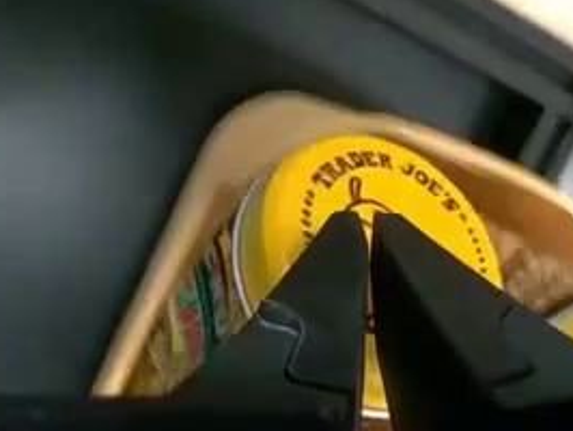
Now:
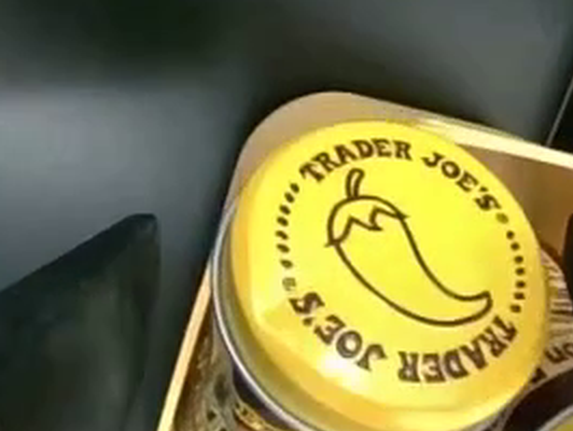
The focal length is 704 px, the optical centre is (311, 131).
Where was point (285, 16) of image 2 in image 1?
[234, 82]
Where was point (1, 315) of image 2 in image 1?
on the gripper
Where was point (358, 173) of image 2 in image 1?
moved
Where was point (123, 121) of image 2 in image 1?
[72, 159]
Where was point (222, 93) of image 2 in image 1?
[168, 144]
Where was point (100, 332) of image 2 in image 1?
on the gripper
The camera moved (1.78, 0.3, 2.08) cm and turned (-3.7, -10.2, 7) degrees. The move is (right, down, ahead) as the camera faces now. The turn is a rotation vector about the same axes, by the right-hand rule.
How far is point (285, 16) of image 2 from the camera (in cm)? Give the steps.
In image 1: (234, 82)
Lens distortion: small
With the camera's turn undone = (234, 82) rotated by (3.7, 10.2, -7) degrees = (351, 38)
Shift in x = 351 − 285 = 66 px
Pixels from centre = 351 − 311 = 40 px
Depth = (focal length × move right − pixels from centre × move ahead) ÷ shift = (704 × 1.78 − 40 × 2.08) ÷ 66 = (1253.12 − 83.2) ÷ 66 = 1169.92 ÷ 66 = 17.7 cm
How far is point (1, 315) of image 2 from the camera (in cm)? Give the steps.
In image 1: it moves with the camera, so can't triangulate
Depth by eye ≈ 7.1 cm
